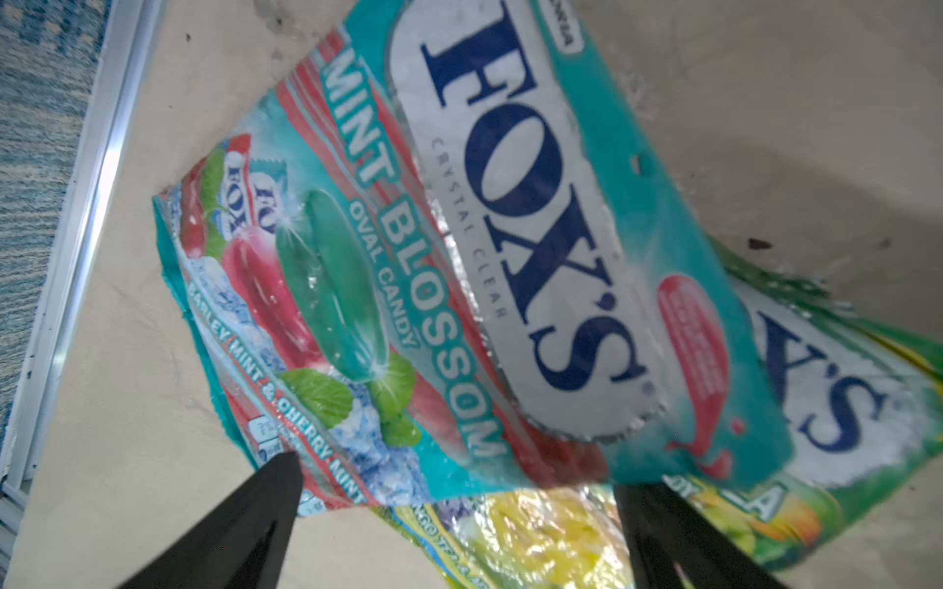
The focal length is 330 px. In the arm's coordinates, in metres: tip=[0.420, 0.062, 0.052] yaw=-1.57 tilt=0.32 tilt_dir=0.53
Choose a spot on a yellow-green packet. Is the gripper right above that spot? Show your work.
Yellow-green packet: pixel (841, 408)
Going straight down, the gripper lands at: (450, 475)
Error right in the picture ≈ 0.098 m
Error up in the picture ≈ 0.024 m
Picture right, in the arm's axes = (cos(yaw), sin(yaw)) = (cos(-1.57), sin(-1.57)) = (0.001, -1.000)
Picture up, in the arm's axes = (-sin(yaw), cos(yaw)) = (1.000, 0.001)
Move = error right × picture right + error up × picture up = 0.098 × (0.001, -1.000) + 0.024 × (1.000, 0.001) = (0.024, -0.098) m
Target = tip + move = (0.420, 0.062) + (0.024, -0.098) = (0.444, -0.036) m
Length of the move = √(0.024² + (-0.098)²) = 0.101 m
Lined up (within 0.02 m)? 0.101 ≥ 0.02, so no
